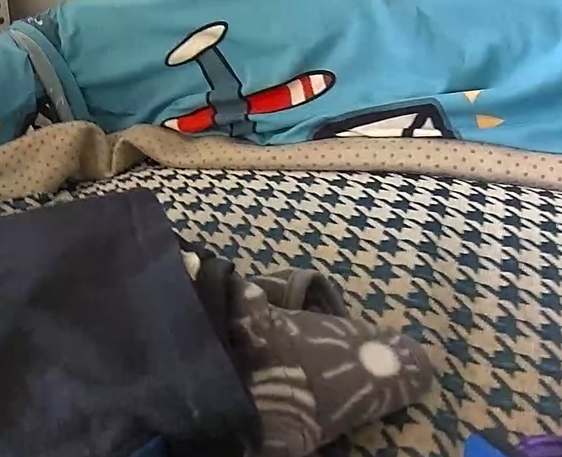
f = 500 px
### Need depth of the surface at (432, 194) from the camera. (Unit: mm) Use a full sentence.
The depth of the surface at (432, 194) is 329 millimetres.

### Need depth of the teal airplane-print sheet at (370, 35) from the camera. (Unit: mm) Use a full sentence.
From the lens, the teal airplane-print sheet at (370, 35) is about 362 millimetres away.

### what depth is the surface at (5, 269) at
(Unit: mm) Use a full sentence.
Seen from the camera, the surface at (5, 269) lies at a depth of 210 millimetres.

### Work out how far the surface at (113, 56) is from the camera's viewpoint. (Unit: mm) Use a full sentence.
Measured from the camera, the surface at (113, 56) is 447 millimetres away.

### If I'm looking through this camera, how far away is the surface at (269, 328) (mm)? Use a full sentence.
The distance from the camera to the surface at (269, 328) is 188 millimetres.

